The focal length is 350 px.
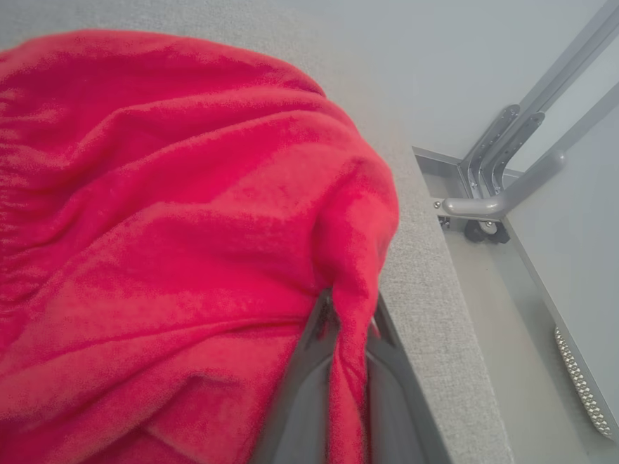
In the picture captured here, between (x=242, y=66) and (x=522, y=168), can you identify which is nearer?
(x=242, y=66)

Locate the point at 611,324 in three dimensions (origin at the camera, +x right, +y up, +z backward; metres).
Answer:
(0.451, -0.137, -0.460)

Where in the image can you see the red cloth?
[105,229]

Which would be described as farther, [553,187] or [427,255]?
[553,187]

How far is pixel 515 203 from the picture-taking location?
0.673 m

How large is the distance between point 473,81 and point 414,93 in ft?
0.374

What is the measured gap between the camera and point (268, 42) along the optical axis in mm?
267

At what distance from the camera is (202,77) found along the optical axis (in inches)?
5.18

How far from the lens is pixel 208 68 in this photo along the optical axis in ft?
0.430

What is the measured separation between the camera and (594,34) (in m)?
0.577

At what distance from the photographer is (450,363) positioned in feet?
0.489

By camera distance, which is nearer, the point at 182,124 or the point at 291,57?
the point at 182,124

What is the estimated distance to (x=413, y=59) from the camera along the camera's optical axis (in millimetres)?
626

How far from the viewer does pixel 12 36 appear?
0.605ft

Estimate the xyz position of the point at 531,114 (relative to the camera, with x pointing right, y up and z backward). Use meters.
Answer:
(0.462, 0.248, -0.702)

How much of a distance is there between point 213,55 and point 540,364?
69.4 centimetres

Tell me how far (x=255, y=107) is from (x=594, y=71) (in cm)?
80.2

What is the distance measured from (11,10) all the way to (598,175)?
70.5 centimetres
